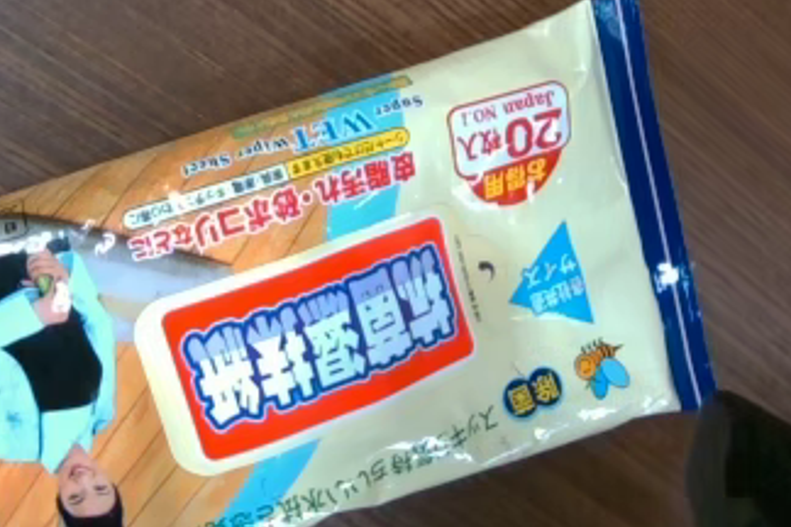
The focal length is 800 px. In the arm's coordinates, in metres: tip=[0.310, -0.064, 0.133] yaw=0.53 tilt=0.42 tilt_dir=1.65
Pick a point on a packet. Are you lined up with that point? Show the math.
Packet: pixel (345, 301)
Going straight down, the gripper lands at: (206, 252)
Gap right in the picture ~ 0.037 m
Gap up in the picture ~ -0.015 m
Picture right, in the arm's axes = (cos(yaw), sin(yaw)) = (cos(0.53), sin(0.53)) = (0.863, 0.506)
Picture up, in the arm's axes = (-sin(yaw), cos(yaw)) = (-0.506, 0.863)
Move = gap right * picture right + gap up * picture up = 0.037 * (0.863, 0.506) + (-0.015) * (-0.506, 0.863) = (0.040, 0.006) m
Target = tip + move = (0.310, -0.064) + (0.040, 0.006) = (0.350, -0.058) m
Distance to move = sqrt(0.040**2 + 0.006**2) = 0.040 m
Lined up (within 0.02 m)? 0.040 >= 0.02, so no
